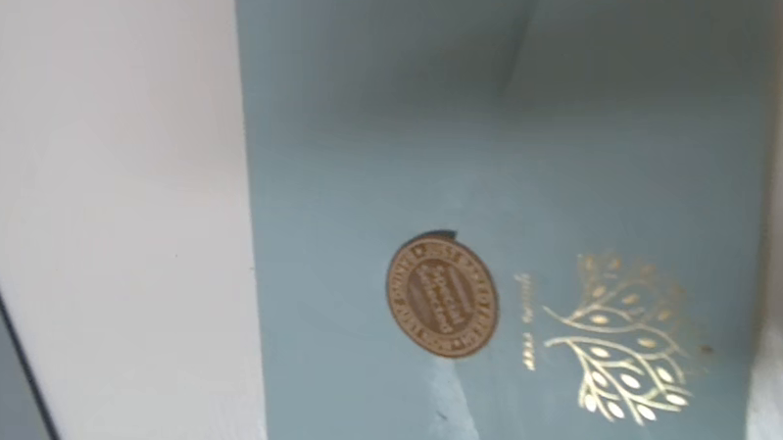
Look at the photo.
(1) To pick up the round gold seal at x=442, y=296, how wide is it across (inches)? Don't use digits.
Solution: one inch
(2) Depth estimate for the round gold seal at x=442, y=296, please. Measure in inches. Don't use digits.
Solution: six inches
